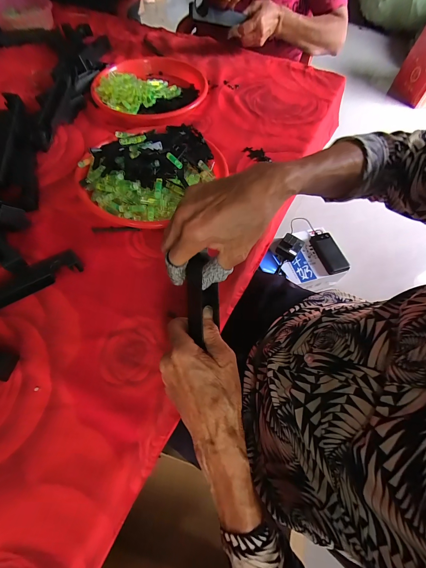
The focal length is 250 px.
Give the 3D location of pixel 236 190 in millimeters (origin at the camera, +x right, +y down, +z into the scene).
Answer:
(20, -82, 219)

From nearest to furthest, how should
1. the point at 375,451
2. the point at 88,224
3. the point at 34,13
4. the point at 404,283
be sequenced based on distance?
the point at 375,451 → the point at 88,224 → the point at 34,13 → the point at 404,283

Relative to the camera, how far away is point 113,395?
0.303 m

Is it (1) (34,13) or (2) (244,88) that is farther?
(1) (34,13)

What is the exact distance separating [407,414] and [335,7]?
3.595 feet

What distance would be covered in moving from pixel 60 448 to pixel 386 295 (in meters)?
1.174

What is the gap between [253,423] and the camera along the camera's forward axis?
347 mm

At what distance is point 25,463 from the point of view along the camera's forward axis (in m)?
0.279

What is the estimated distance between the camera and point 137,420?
0.294 m

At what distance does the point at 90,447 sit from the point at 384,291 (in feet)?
3.748

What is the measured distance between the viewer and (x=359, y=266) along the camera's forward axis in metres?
1.021

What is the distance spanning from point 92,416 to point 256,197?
0.303 m

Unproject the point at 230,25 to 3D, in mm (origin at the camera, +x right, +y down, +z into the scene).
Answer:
(45, -648, 630)

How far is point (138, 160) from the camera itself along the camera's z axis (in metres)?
0.395

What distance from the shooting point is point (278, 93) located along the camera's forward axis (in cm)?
61.5

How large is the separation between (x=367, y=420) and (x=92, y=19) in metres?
1.158

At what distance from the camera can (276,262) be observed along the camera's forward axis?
33.62 inches

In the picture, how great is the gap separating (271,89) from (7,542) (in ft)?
2.944

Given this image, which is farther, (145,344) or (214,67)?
(214,67)

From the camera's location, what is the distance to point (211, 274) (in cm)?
25.0

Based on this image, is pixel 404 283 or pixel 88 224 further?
pixel 404 283

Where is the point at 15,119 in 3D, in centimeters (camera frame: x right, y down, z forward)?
(-37.3, -31.2, 47.5)

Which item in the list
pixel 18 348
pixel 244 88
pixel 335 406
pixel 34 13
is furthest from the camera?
pixel 34 13
